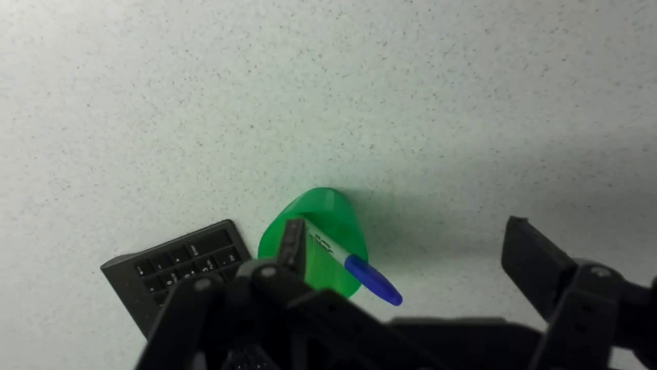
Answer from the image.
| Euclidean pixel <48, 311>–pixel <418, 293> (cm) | 40.1 |
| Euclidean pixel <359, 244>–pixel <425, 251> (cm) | 9.2 |
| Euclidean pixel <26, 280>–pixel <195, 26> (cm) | 33.3 |
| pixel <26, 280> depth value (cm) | 40.4 |
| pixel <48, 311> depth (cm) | 41.6 |
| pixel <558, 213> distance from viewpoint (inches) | 12.7 |
